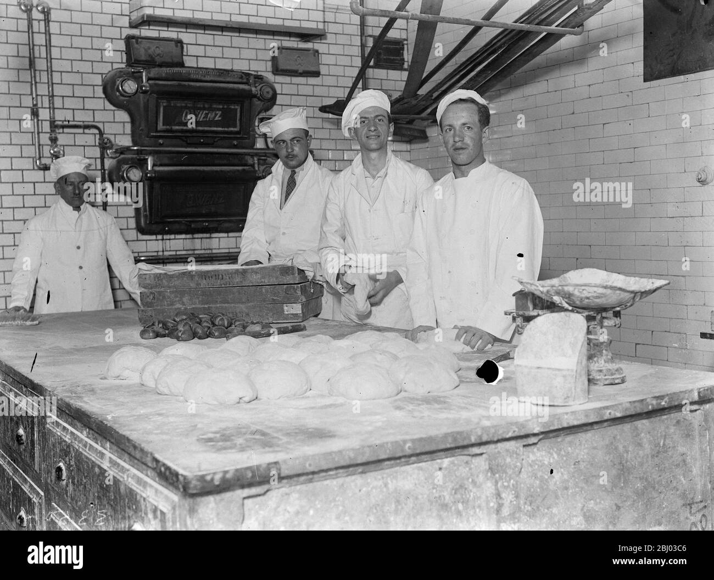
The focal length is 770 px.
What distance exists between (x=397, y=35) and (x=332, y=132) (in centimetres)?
126

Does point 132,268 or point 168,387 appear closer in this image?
point 168,387

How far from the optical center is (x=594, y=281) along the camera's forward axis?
224 centimetres

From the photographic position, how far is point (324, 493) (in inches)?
67.4

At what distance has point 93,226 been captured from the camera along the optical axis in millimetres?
5801

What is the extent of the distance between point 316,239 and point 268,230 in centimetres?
35

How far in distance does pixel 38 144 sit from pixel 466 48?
12.0 ft

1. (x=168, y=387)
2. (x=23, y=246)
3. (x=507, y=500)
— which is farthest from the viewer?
(x=23, y=246)

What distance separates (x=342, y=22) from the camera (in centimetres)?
719

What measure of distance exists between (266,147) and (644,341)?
3.45 metres

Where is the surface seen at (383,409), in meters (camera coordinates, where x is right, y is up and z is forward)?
(0.07, -0.32, 2.08)

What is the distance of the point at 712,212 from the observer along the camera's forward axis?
15.2 ft

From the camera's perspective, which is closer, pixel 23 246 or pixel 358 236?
pixel 358 236

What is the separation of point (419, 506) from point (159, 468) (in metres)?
0.60

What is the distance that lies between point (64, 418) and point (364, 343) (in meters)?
1.04

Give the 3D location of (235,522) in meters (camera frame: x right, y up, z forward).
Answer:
(-0.25, -0.48, 1.60)

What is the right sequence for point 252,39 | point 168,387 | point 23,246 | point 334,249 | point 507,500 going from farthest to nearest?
point 252,39, point 23,246, point 334,249, point 168,387, point 507,500

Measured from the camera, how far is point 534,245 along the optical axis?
129 inches

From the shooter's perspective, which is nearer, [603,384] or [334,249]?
[603,384]

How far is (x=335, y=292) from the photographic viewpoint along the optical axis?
4.62 m

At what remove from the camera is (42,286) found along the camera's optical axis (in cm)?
571

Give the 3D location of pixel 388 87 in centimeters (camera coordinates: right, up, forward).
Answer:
(31, 197, 752)

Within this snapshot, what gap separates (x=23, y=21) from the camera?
19.0ft
